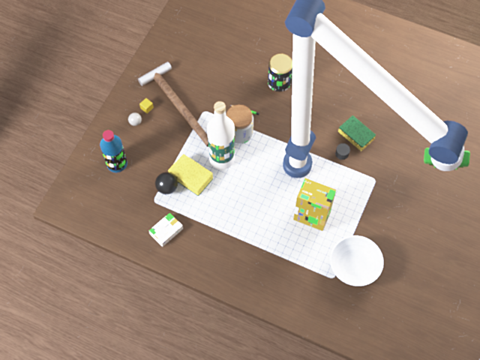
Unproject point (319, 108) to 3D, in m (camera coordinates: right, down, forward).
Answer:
(0.250, -0.224, 2.432)

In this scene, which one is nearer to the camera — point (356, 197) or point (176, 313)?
point (356, 197)

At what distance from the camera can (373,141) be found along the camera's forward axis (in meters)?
2.379

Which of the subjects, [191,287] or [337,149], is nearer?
[191,287]

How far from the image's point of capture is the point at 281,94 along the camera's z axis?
2455 mm

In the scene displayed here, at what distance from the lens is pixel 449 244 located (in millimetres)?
2230

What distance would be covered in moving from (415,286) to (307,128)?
1.767ft

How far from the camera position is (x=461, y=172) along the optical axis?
233.2cm

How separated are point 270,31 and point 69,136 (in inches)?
46.16

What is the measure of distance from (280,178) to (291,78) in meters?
0.335

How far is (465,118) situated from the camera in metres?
2.414

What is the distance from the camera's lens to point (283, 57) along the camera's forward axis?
238.4 centimetres

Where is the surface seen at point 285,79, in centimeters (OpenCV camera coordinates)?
(14.0, -30.9, 239.8)

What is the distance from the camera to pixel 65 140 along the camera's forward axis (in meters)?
3.322

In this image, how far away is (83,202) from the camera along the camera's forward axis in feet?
7.514

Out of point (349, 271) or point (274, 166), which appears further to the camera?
point (274, 166)

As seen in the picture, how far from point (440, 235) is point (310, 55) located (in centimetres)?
74.8
